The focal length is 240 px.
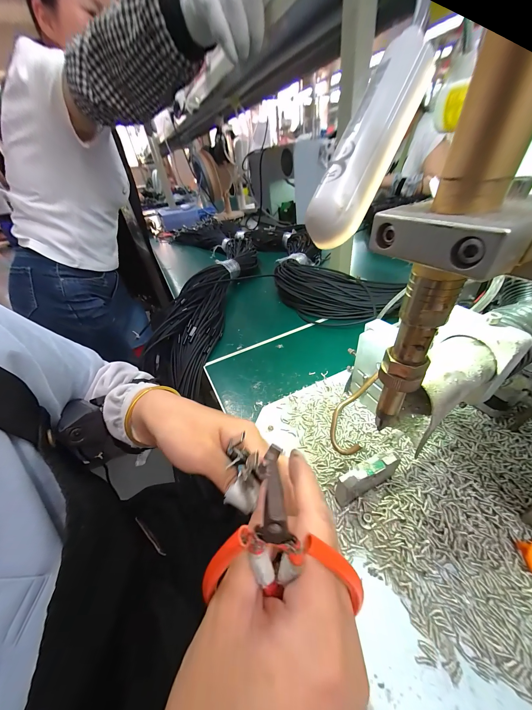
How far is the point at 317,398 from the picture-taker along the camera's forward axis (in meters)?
0.279

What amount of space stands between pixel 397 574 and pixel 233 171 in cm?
155.2

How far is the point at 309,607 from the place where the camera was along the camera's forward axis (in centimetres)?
8.6

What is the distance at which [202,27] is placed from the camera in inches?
9.83

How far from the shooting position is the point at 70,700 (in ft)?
0.411

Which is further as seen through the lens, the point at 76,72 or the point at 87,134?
the point at 87,134

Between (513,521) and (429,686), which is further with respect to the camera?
(513,521)

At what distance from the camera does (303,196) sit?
95.8 centimetres

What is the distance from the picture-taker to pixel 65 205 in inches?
22.56

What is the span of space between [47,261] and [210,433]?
0.726 metres

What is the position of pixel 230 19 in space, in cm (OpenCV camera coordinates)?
(-3.4, -32.2, 22.7)

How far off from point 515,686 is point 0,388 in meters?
0.332

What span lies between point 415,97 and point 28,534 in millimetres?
307

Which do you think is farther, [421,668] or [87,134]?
[87,134]

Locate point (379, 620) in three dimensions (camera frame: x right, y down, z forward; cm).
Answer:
(6.9, 16.3, 14.4)

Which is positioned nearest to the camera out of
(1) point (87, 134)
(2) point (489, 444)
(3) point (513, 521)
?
(3) point (513, 521)

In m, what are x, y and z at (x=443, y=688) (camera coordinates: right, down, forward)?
(0.094, 0.176, 0.124)

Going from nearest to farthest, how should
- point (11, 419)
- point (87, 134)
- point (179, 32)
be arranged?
point (11, 419) → point (179, 32) → point (87, 134)

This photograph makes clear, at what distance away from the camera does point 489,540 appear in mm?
165

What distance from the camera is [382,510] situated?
0.180 metres

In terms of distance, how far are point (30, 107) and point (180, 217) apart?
2.997 ft

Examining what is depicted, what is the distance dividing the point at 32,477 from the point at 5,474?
0.046 ft

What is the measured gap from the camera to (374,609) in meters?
0.148
